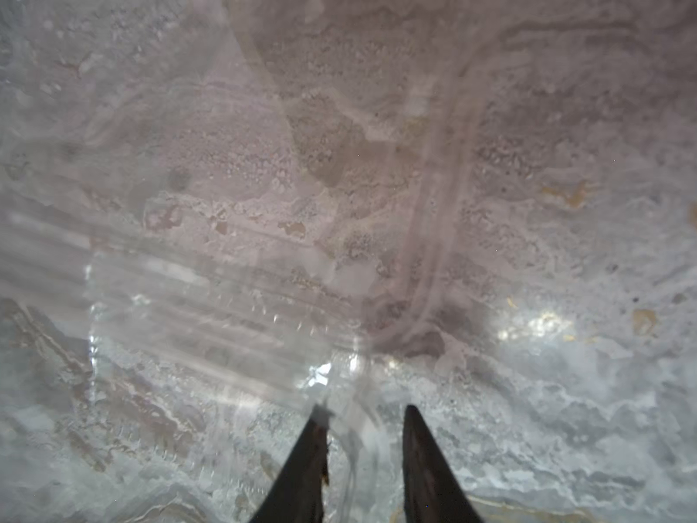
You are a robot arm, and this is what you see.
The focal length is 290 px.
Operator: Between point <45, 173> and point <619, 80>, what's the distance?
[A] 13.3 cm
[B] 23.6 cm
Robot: [B] 23.6 cm
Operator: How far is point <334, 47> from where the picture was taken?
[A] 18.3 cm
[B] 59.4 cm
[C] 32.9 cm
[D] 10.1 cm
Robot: [D] 10.1 cm
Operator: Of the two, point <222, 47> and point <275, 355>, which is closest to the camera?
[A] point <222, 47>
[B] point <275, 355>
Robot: [A] point <222, 47>
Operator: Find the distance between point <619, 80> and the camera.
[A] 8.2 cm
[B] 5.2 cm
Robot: [A] 8.2 cm
